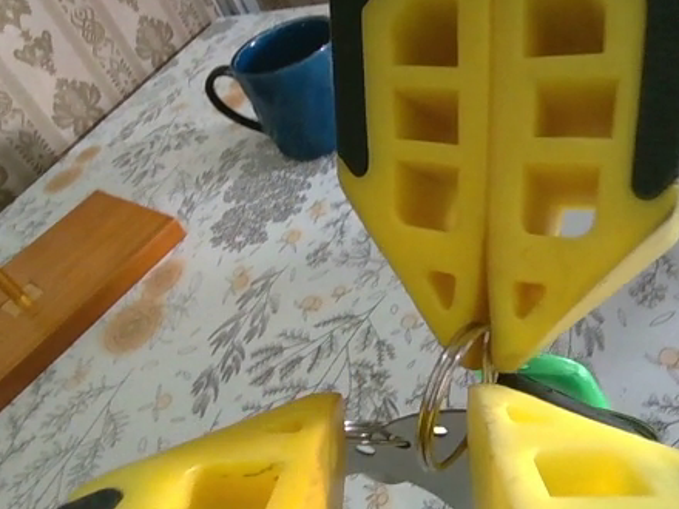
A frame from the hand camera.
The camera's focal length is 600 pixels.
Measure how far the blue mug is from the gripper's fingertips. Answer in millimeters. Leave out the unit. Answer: 366
